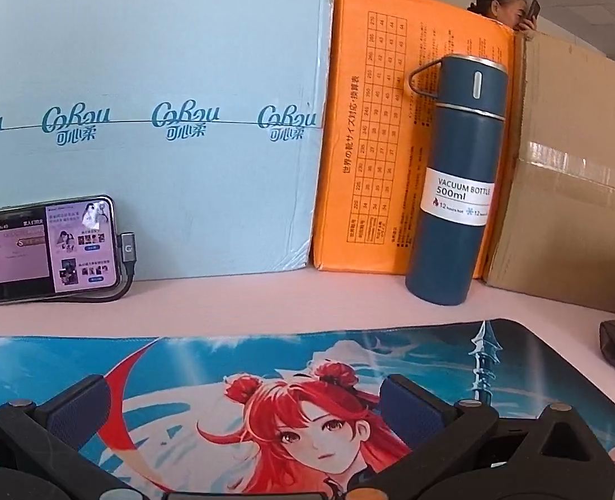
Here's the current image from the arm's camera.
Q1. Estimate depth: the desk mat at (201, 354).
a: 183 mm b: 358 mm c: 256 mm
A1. c

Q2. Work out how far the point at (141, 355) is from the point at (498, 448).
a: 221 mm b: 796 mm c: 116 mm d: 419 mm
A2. a

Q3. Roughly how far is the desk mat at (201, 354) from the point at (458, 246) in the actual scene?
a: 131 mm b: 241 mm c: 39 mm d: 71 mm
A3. b

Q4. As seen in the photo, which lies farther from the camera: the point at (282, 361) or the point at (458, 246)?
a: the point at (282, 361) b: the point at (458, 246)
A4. b

